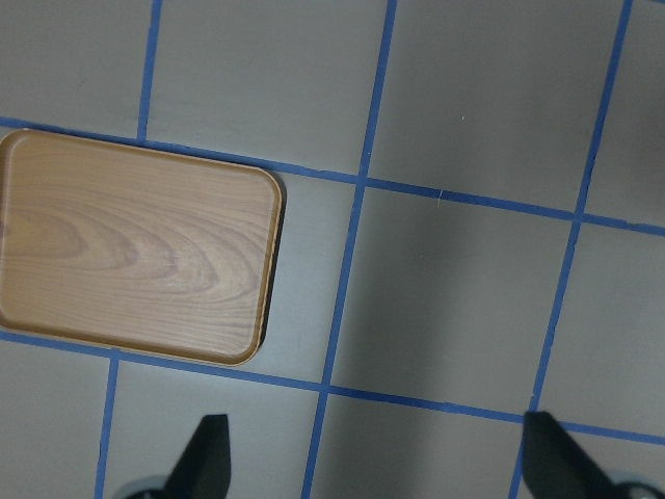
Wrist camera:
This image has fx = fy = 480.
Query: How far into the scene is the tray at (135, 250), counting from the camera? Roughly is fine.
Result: 53 cm
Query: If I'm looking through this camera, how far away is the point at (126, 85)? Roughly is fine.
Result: 51 cm
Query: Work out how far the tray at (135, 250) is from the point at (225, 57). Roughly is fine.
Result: 23 cm
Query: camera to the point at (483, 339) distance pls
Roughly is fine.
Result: 55 cm
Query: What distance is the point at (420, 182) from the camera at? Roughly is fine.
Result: 53 cm
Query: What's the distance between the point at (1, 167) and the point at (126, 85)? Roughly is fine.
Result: 16 cm
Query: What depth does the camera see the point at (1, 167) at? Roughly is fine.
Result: 52 cm
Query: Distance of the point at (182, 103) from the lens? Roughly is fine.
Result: 52 cm
